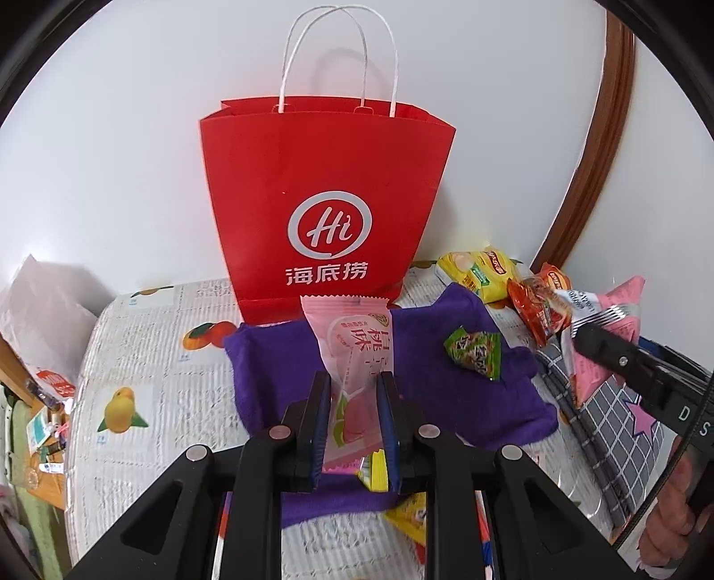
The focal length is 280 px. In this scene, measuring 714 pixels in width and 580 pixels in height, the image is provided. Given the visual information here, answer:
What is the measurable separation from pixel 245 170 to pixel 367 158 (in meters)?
0.105

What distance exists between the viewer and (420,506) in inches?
7.42

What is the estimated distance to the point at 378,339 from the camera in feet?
0.402

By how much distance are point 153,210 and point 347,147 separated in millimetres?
294

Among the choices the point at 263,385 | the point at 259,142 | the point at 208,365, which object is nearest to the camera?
the point at 259,142

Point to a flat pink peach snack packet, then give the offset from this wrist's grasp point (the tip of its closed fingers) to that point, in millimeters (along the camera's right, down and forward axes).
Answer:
(353, 353), offset (1, -17, -18)

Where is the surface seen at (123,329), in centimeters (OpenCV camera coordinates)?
(-35.5, 3.0, 31.5)

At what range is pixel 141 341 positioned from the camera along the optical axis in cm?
30.8

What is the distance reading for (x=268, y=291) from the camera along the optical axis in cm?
31.7

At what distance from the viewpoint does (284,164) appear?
199 millimetres

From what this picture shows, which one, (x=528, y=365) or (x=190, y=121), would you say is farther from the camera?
(x=528, y=365)

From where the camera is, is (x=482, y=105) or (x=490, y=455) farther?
(x=482, y=105)

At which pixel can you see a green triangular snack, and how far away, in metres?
(475,353), 0.310 metres

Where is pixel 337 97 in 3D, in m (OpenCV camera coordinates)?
(-0.018, -0.259, 0.259)

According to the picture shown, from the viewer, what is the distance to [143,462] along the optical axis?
0.200 metres

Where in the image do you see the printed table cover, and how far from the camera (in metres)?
(147, 357), 0.294 metres

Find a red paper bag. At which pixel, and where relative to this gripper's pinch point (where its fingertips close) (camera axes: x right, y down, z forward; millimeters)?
[328, 205], offset (-22, -132, 112)

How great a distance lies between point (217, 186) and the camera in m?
0.197

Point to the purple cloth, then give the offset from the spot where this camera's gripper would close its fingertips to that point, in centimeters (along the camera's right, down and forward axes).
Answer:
(277,357), offset (-8.8, 2.1, 18.0)

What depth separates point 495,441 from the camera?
253mm

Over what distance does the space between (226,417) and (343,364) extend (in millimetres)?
225

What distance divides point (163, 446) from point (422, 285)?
451mm
